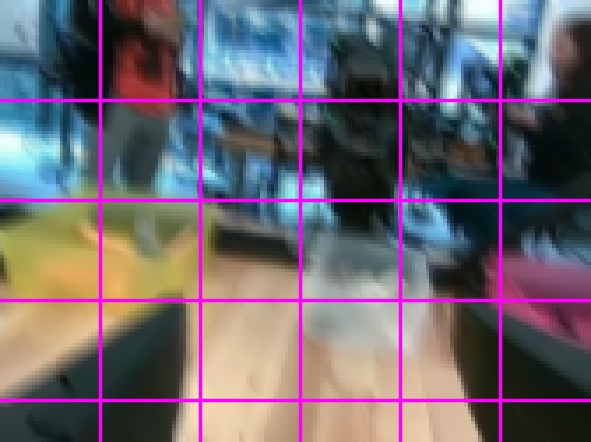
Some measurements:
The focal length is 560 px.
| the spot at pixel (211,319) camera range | 57.0cm. |
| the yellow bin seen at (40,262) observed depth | 54.1cm. |
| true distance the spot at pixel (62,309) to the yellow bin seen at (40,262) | 5.1cm. |
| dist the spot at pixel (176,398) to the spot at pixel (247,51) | 438.9cm. |
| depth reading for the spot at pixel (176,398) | 9.5cm. |
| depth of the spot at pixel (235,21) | 424.1cm. |
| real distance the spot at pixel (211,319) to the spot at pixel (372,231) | 27.4cm. |
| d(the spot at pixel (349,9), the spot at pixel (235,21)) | 86.0cm. |
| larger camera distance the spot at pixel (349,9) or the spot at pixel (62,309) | The spot at pixel (349,9). |
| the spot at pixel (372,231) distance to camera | 75.0cm. |
